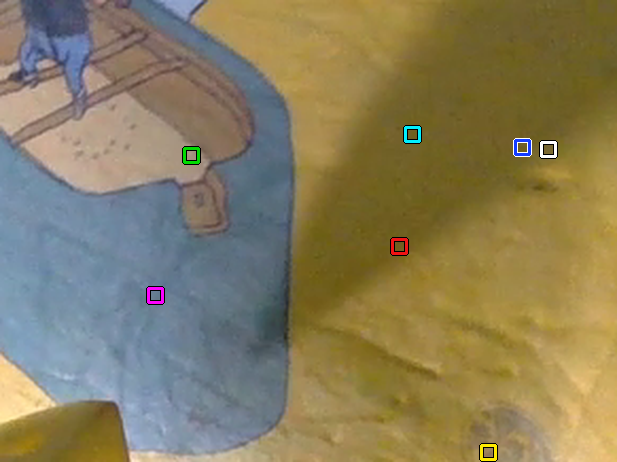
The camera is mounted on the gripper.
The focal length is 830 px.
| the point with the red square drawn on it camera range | 3 inches |
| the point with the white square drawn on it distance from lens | 3 inches |
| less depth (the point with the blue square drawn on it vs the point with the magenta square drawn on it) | the point with the blue square drawn on it |
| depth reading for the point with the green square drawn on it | 4 inches |
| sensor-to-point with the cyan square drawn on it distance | 3 inches |
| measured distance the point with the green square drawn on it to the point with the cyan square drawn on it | 1 inch |
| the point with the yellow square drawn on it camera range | 3 inches |
